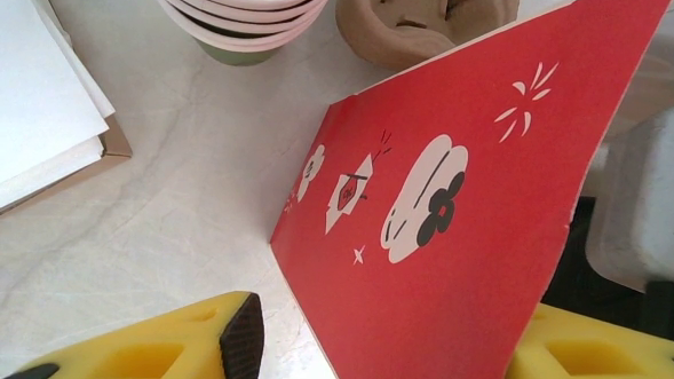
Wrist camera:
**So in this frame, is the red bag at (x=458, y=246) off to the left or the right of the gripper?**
right

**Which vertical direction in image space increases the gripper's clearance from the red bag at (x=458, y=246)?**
down

